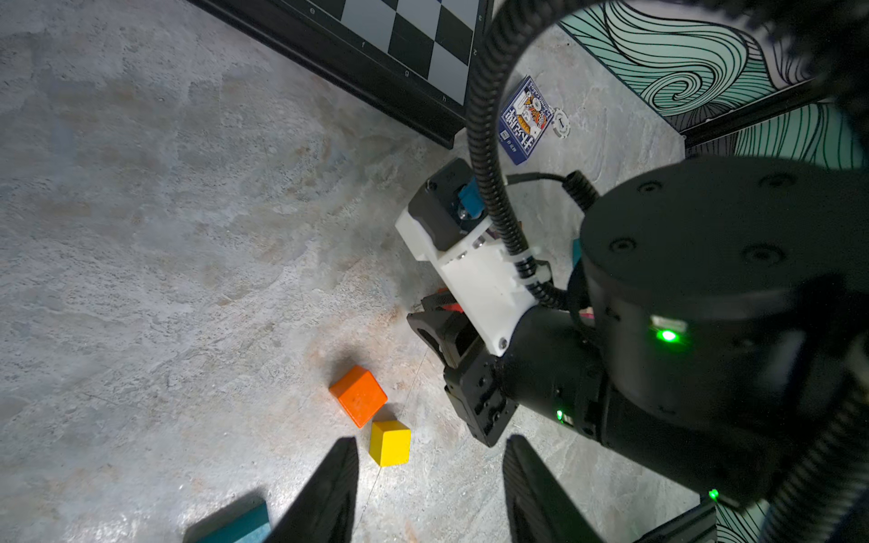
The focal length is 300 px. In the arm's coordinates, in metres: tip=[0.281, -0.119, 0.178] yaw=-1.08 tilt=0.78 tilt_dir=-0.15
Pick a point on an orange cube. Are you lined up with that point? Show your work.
Orange cube: pixel (357, 391)
Going straight down, the gripper lands at: (317, 371)
Error right in the picture ≈ 0.024 m
Error up in the picture ≈ -0.012 m
Picture right, in the arm's axes = (cos(yaw), sin(yaw)) = (cos(-1.08), sin(-1.08)) = (0.471, -0.882)
Picture up, in the arm's axes = (-sin(yaw), cos(yaw)) = (0.882, 0.471)
Move = error right × picture right + error up × picture up = 0.024 × (0.471, -0.882) + (-0.012) × (0.882, 0.471) = (0.001, -0.027) m
Target = tip + move = (0.281, -0.119) + (0.001, -0.027) = (0.282, -0.146) m
Length of the move = √(0.001² + (-0.027)²) = 0.027 m
Lined up (within 0.02 m)? 0.027 ≥ 0.02, so no
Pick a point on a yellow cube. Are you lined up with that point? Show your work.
Yellow cube: pixel (390, 434)
Going straight down, the gripper lands at: (317, 371)
Error right in the picture ≈ 0.053 m
Error up in the picture ≈ -0.047 m
Picture right, in the arm's axes = (cos(yaw), sin(yaw)) = (cos(-1.08), sin(-1.08)) = (0.471, -0.882)
Picture up, in the arm's axes = (-sin(yaw), cos(yaw)) = (0.882, 0.471)
Move = error right × picture right + error up × picture up = 0.053 × (0.471, -0.882) + (-0.047) × (0.882, 0.471) = (-0.016, -0.069) m
Target = tip + move = (0.281, -0.119) + (-0.016, -0.069) = (0.265, -0.188) m
Length of the move = √((-0.016)² + (-0.069)²) = 0.071 m
Lined up (within 0.02 m)? 0.071 ≥ 0.02, so no
